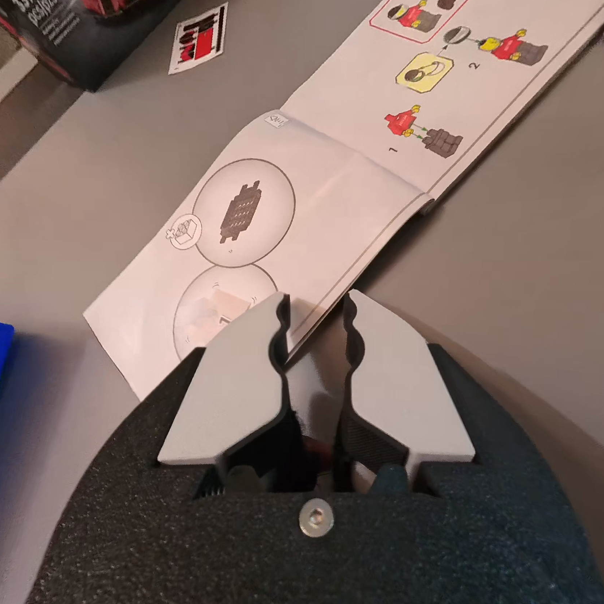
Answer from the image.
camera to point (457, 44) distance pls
The camera is 172 mm from point (457, 44).

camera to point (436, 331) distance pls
The camera is 127 mm from point (436, 331).

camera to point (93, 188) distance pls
The camera is 251 mm from point (93, 188).

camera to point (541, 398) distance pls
The camera is 106 mm from point (541, 398).

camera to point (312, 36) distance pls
The camera is 218 mm from point (312, 36).

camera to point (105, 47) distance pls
The camera is 286 mm from point (105, 47).

